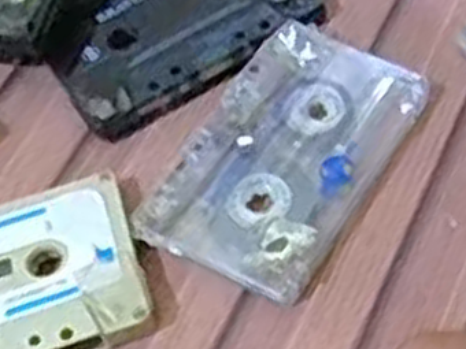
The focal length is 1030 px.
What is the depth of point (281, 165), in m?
0.356
